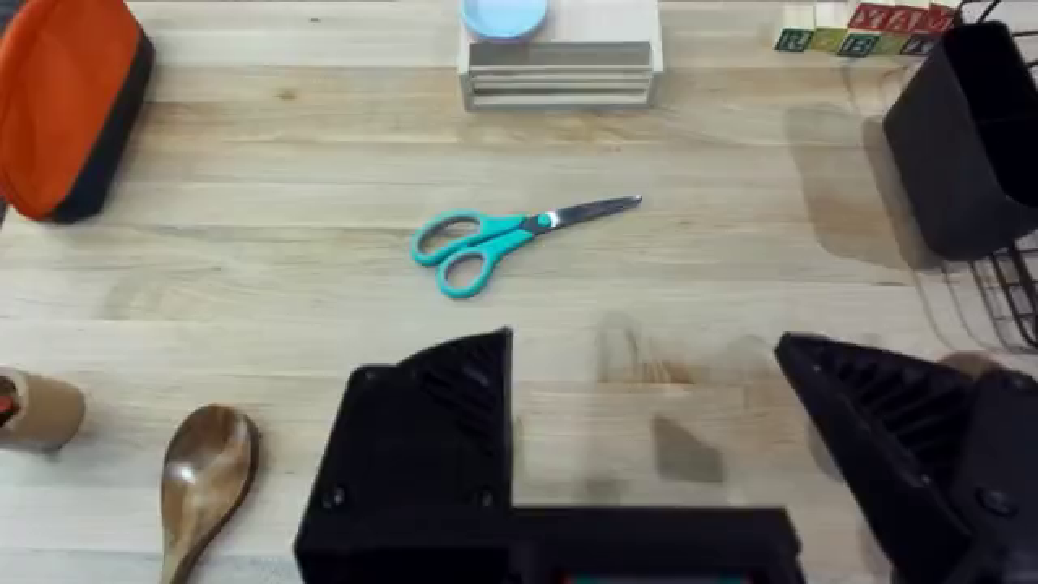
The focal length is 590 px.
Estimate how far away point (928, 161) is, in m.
0.458
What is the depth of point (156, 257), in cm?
53.3
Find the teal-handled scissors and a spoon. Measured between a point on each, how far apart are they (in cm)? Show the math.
Teal-handled scissors: pixel (503, 234), depth ≈ 52.1 cm
Spoon: pixel (214, 445), depth ≈ 45.4 cm
Offset in the image plane ≈ 27.8 cm
Depth offset = 52.1 − 45.4 = 6.7 cm
Total distance = √(offset in the image plane² + depth offset²) = √(27.8² + 6.7²) = 28.6 cm
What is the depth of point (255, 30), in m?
0.623
